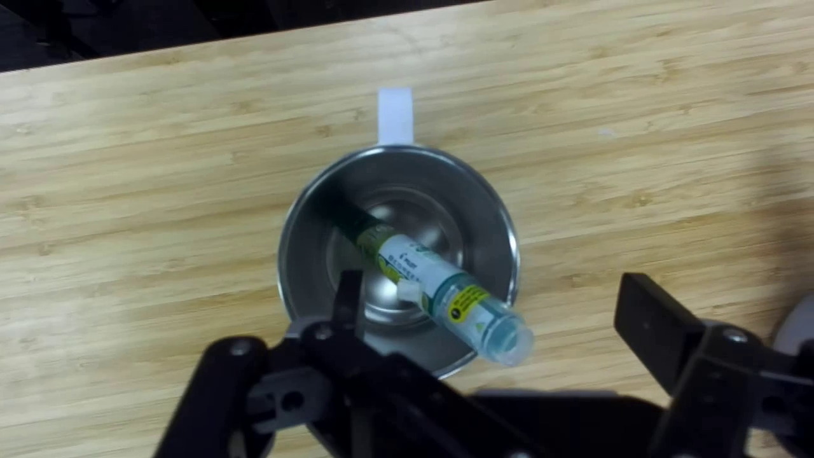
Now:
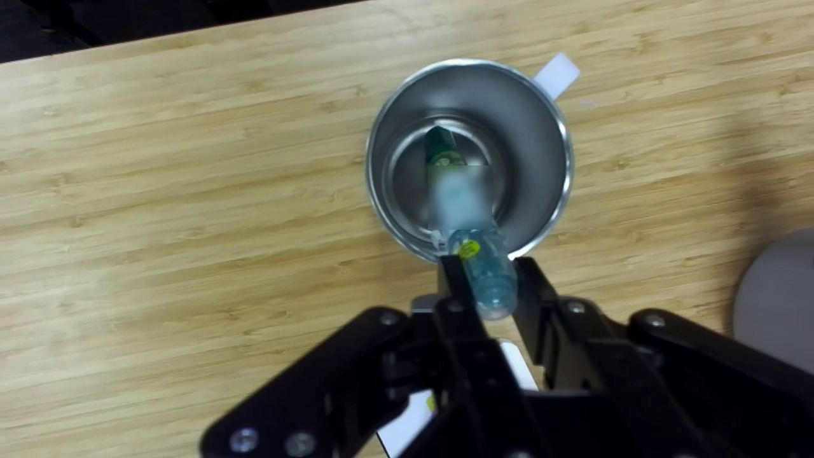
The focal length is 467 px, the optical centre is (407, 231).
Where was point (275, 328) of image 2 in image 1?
hidden
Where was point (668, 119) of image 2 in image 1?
[695, 153]
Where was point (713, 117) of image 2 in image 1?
[744, 152]
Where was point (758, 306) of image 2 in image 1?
hidden
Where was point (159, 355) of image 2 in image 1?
[129, 399]
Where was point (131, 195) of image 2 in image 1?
[107, 221]
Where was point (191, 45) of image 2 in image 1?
[178, 62]
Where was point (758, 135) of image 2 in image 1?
[794, 172]
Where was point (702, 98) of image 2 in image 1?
[732, 131]
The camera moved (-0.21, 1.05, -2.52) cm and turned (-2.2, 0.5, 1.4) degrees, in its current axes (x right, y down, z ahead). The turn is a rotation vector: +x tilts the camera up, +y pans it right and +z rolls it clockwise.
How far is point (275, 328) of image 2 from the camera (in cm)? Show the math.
Match in image 1: hidden, so can't triangulate
Depth ~ 28.6 cm
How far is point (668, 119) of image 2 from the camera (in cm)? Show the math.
Match in image 1: (695, 153)
Lens distortion: small
With the camera's turn undone = (695, 153) rotated by (2.2, -0.5, -1.4) degrees = (689, 128)
Shift in x = 689 - 668 = 21 px
Pixels from centre = 689 - 407 = 282 px
Depth = (focal length * move right - pixels from centre * move ahead) / shift = (467 * (-0.21) - 282 * (-2.52)) / 21 = (-98.07 - (-710.64)) / 21 = 612.57 / 21 = 29.2 cm
